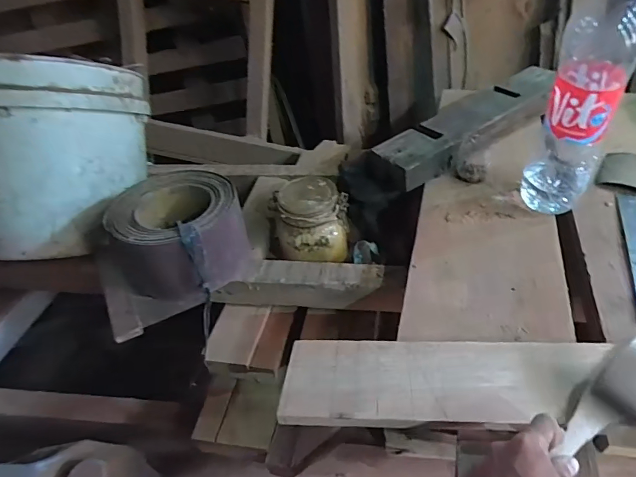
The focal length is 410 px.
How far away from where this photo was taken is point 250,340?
61.4cm

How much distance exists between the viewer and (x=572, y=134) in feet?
1.579

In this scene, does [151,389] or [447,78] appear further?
[151,389]

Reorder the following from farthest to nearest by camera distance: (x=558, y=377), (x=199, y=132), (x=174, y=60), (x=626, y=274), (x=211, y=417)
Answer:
(x=174, y=60)
(x=199, y=132)
(x=211, y=417)
(x=626, y=274)
(x=558, y=377)

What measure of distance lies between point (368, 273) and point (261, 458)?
282 millimetres

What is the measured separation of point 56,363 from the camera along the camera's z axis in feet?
3.374

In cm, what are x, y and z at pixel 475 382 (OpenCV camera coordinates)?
(15.3, 14.0, 39.2)

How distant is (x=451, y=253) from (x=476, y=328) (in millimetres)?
119

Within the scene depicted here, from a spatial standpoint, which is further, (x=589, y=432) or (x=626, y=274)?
(x=626, y=274)

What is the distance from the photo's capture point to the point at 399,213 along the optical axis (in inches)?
28.33

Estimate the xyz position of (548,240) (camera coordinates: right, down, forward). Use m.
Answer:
(0.319, 0.003, 0.551)

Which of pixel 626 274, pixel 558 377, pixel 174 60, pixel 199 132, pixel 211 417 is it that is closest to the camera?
pixel 558 377

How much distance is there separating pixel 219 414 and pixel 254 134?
712 millimetres

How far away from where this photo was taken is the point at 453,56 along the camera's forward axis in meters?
0.935

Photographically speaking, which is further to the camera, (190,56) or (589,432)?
(190,56)

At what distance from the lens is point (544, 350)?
15.71 inches

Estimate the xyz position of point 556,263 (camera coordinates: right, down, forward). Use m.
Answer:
(0.311, 0.033, 0.517)

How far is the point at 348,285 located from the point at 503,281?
203 millimetres

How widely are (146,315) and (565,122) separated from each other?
590 millimetres

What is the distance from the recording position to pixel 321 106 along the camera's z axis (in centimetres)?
116.7

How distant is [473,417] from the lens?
14.78 inches

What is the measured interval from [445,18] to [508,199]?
20.33 inches

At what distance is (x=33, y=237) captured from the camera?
63.7 cm
